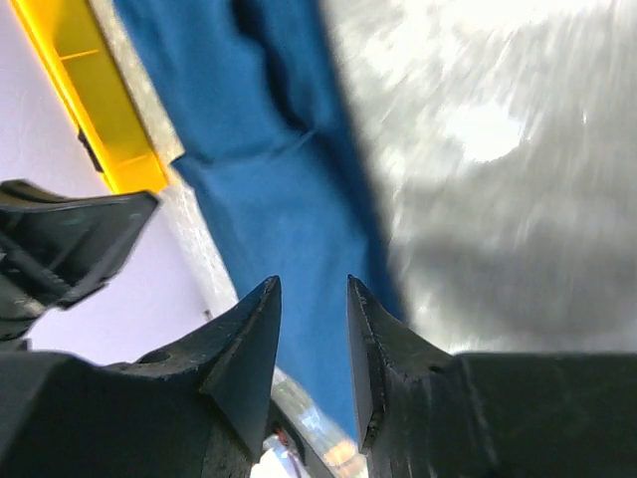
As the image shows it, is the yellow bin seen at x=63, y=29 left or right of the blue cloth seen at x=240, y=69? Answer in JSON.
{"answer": "left"}
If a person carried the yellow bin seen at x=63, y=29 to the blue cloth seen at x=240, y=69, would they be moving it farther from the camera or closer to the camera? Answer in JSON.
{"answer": "closer"}
